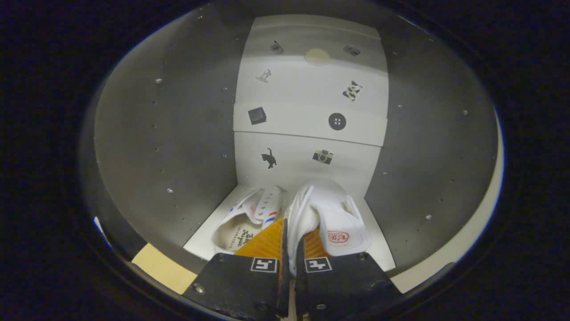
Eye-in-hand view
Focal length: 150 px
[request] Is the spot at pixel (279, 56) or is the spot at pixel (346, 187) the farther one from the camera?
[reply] spot at pixel (346, 187)
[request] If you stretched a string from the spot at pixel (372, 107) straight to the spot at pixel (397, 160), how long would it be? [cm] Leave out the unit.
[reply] 14.3
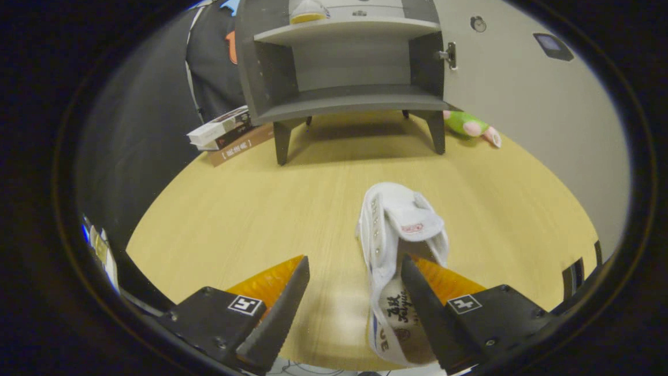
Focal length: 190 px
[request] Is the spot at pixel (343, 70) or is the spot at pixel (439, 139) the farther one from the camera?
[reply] spot at pixel (343, 70)
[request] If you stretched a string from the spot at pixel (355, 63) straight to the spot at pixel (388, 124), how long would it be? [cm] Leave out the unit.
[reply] 22.0
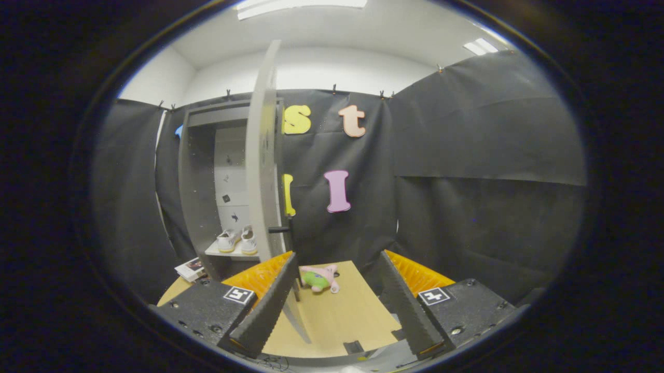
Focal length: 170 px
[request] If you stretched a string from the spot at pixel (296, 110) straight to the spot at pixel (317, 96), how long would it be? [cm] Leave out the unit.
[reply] 20.0
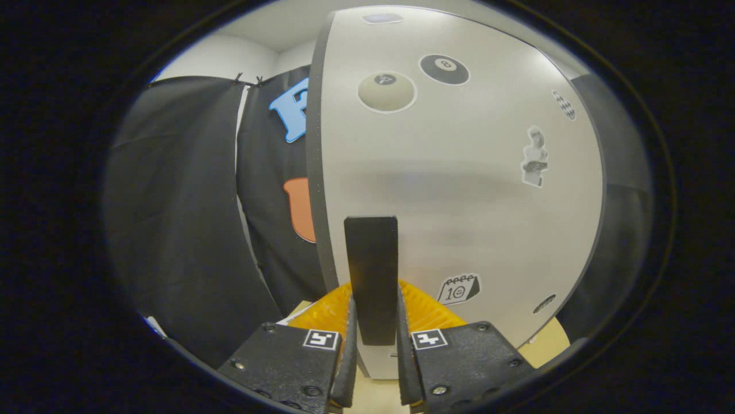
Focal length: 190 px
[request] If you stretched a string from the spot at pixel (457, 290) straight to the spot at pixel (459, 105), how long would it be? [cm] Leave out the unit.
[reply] 18.9
